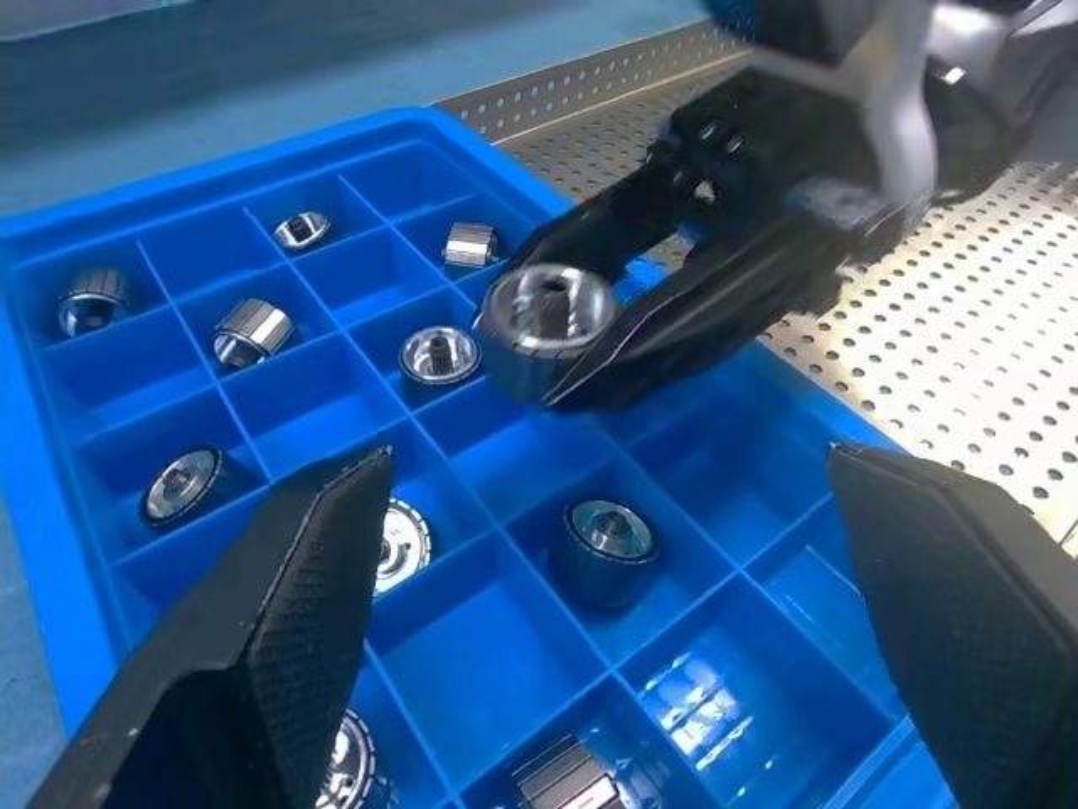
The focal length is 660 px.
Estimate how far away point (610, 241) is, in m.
0.199
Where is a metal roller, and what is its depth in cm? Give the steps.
Pixel: (253, 332)
Edges: (221, 364), (277, 308)
Size in the image = √((277 − 221)² + (364 − 308)²) = 79 px
Real size ≈ 3.3 cm
Distance from the camera = focal length × real size ÷ size in the image = 660 × 3.3 ÷ 79 = 27.6 cm
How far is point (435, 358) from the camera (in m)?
0.274
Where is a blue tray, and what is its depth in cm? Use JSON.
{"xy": [738, 690], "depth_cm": 21.1}
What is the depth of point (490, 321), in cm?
16.7
